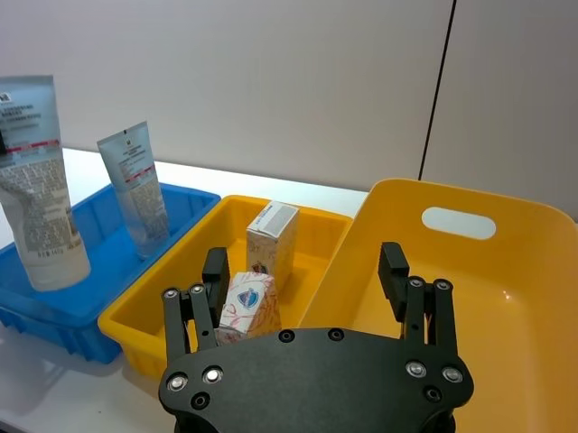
* **lens-to-spot at (329, 371) distance:** 4.2 inches.
* **more remote of the spot at (409, 371) and the spot at (444, 176):** The spot at (444, 176).
* **the spot at (156, 271) z distance from camera:** 14.4 inches.
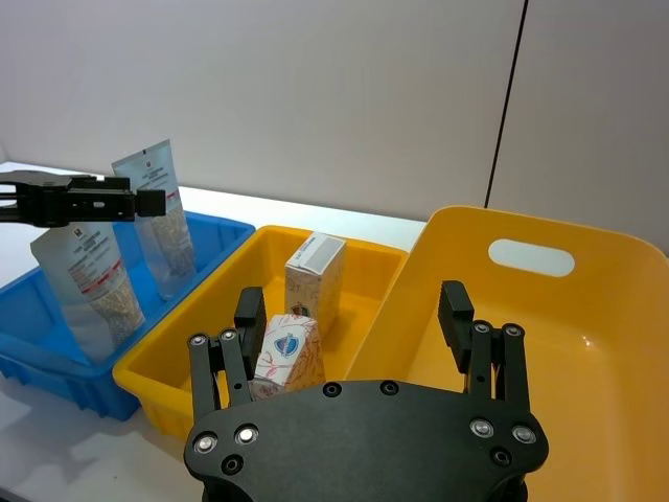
* **lens-to-spot at (293, 52) distance:** 21.5 inches.
* **more remote of the spot at (619, 154) and the spot at (632, 387):** The spot at (619, 154).
* **the spot at (247, 62) z distance from camera:** 22.5 inches.
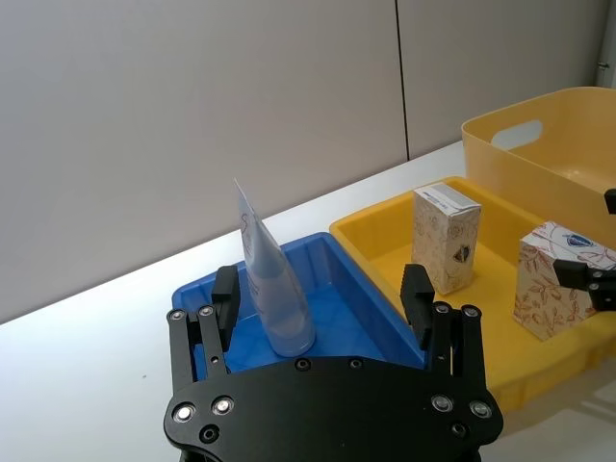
* **lens-to-spot at (539, 155) distance:** 20.9 inches.
* **more remote of the spot at (359, 430) and the spot at (41, 117):** The spot at (41, 117).
* **the spot at (209, 410) z distance from camera:** 4.2 inches.
